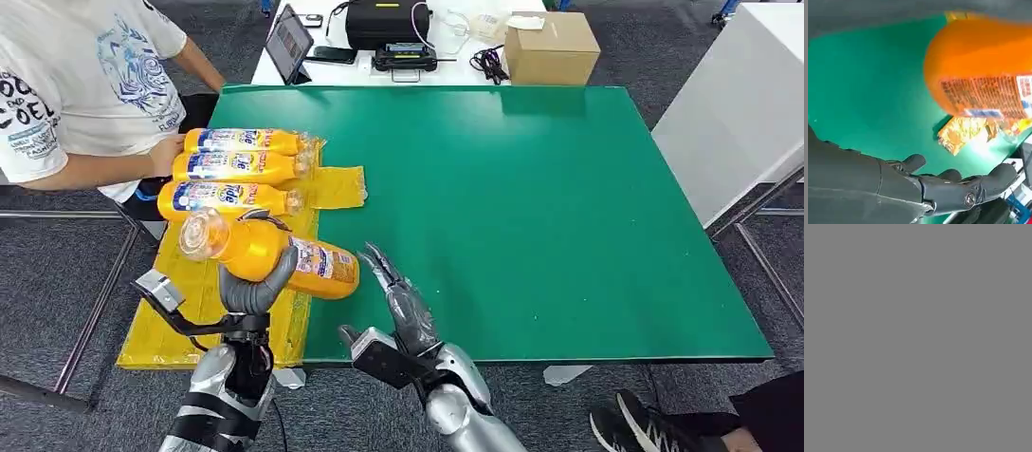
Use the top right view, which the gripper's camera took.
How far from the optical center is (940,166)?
1.852 feet

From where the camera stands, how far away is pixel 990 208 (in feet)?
3.016

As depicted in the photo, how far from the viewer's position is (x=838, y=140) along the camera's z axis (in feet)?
1.164

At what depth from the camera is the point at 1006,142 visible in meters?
0.744

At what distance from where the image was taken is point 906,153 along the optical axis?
0.457 meters

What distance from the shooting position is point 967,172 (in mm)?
673

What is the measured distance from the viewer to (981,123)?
54.2cm

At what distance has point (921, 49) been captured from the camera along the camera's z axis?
351mm
